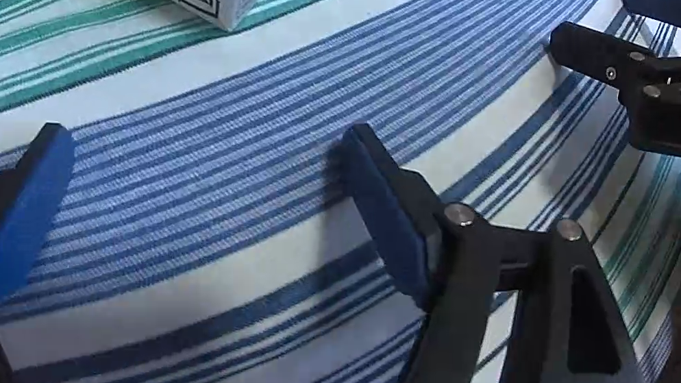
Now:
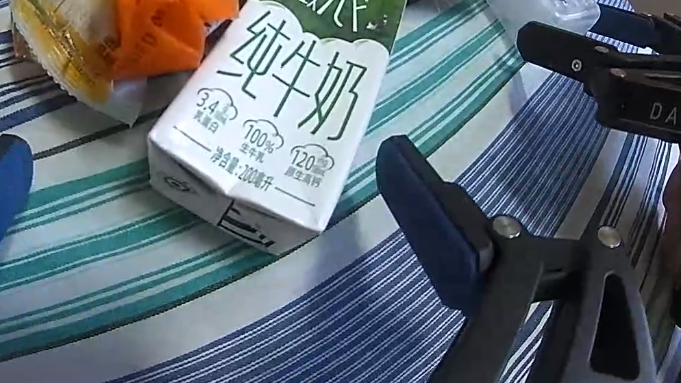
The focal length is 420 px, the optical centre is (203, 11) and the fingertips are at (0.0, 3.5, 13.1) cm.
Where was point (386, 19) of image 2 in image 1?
out of view
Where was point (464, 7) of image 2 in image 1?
out of view
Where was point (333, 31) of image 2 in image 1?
out of view
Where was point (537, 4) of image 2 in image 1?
out of view
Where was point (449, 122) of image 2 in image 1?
out of view
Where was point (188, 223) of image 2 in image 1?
[156, 3]
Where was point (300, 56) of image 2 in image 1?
out of view
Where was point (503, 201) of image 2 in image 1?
[460, 29]
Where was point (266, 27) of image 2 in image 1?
out of view
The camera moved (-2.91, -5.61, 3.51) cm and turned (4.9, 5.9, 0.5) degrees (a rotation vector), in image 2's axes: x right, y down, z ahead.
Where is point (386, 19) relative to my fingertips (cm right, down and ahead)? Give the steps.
In image 1: out of view, so can't triangulate
Estimated depth: about 12.3 cm
Right of the camera: about 5.7 cm
Down from the camera: about 0.3 cm
From the fingertips = (right, down, depth) - fingertips = (5.7, 0.3, 12.3) - (0.0, 3.5, 13.1) = (5.7, -3.2, -0.8) cm
If I closed now, would that point be between the fingertips? no
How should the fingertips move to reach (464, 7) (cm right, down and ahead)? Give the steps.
In image 1: out of view, so can't triangulate
Estimated depth: about 19.2 cm
Right of the camera: about 13.9 cm
Down from the camera: about -0.2 cm
From the fingertips = (right, down, depth) - fingertips = (13.9, -0.2, 19.2) - (0.0, 3.5, 13.1) = (13.9, -3.7, 6.1) cm
If I closed now, would that point be between the fingertips? no
